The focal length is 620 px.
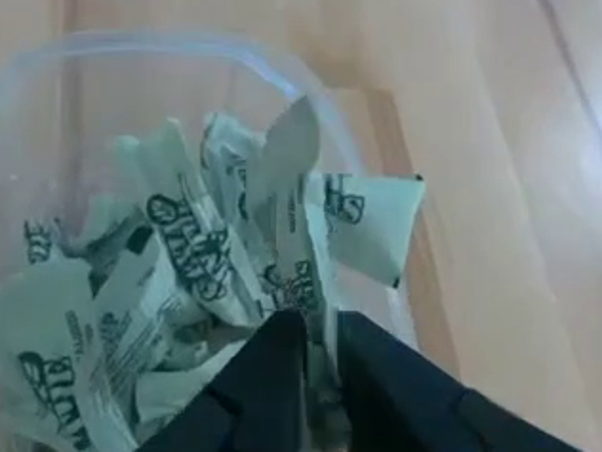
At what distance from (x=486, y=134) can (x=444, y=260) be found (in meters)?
0.06

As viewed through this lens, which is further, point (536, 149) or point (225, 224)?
point (536, 149)

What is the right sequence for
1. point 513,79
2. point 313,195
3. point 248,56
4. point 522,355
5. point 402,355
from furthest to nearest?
1. point 513,79
2. point 248,56
3. point 522,355
4. point 313,195
5. point 402,355

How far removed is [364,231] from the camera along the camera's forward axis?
139 mm

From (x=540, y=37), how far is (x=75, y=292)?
0.24 meters

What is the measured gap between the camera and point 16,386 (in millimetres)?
108

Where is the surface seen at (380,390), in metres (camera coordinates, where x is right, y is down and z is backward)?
(0.010, 0.020, -0.077)

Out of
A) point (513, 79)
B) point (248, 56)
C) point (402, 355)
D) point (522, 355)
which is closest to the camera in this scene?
point (402, 355)

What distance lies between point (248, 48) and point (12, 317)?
0.15 m

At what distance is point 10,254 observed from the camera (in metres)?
0.17

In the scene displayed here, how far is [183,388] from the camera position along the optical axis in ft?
0.41

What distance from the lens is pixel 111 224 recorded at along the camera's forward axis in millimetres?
145

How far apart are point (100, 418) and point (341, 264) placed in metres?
0.06

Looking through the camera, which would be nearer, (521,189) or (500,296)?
(500,296)

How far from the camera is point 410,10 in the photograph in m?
0.27

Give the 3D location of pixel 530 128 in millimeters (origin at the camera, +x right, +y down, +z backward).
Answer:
(91, -39, -253)

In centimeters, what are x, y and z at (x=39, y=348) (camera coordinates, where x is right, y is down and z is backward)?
(-4.7, 2.2, -10.9)

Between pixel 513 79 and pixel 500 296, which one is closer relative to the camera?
pixel 500 296

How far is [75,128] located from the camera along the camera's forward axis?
0.643 feet

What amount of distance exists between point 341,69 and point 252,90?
39 mm

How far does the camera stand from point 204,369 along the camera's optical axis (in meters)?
0.13

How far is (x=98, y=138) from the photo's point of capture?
196 millimetres
